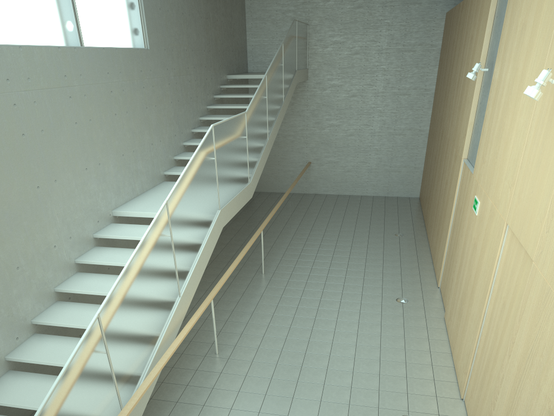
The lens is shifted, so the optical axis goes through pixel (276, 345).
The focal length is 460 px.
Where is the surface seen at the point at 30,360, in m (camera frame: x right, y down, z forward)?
(-2.48, 0.15, 4.61)

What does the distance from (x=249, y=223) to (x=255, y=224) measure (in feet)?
0.49

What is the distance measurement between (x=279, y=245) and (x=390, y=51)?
5.78m

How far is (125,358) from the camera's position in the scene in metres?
3.98

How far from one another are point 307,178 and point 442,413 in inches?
380

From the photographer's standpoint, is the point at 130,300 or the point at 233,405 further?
the point at 233,405

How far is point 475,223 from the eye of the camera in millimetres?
5368

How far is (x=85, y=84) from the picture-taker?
5498 millimetres

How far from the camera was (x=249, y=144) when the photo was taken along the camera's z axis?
7.11 m

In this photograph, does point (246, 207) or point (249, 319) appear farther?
point (246, 207)

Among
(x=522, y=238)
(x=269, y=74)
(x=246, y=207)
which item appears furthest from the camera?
(x=246, y=207)

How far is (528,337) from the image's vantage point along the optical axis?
3.30 metres

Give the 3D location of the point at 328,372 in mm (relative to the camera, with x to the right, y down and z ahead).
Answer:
(636, 331, 5717)

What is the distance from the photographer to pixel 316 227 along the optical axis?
10.6 meters

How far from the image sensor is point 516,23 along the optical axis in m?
4.42

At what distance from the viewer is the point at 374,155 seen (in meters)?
12.3

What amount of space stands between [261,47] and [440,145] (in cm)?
556

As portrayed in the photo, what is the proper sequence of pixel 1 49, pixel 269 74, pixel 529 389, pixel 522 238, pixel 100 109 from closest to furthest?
1. pixel 529 389
2. pixel 522 238
3. pixel 1 49
4. pixel 100 109
5. pixel 269 74

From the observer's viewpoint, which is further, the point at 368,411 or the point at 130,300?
the point at 368,411

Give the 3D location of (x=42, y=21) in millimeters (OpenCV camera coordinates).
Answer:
(-2439, -3363, 4779)

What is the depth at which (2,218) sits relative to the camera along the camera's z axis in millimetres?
4473

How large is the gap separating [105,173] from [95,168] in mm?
221

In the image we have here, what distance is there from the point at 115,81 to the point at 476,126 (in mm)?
4864
